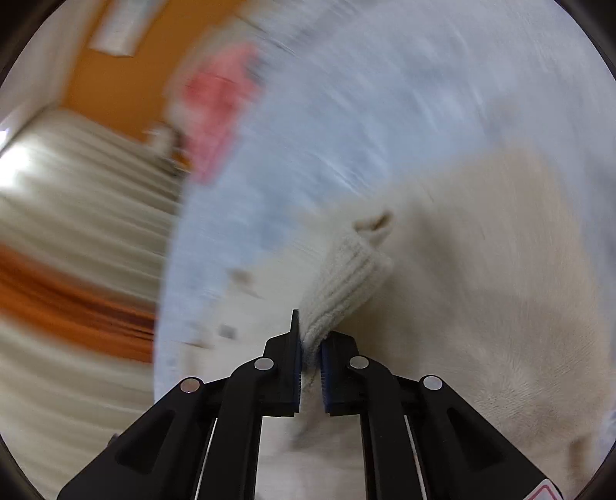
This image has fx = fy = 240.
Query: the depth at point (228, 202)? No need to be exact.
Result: Its depth is about 56 cm.
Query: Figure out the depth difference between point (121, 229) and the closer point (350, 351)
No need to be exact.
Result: 115 cm.
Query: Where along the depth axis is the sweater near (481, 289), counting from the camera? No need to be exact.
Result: Approximately 13 cm.
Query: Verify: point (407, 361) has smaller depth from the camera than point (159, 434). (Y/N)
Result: N
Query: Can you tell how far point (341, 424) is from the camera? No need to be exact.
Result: Maybe 16 cm.
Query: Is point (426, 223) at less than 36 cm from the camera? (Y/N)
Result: Y
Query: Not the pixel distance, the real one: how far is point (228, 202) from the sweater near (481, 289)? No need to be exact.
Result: The distance is about 56 cm.
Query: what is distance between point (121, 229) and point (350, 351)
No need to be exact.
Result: It's about 175 cm.
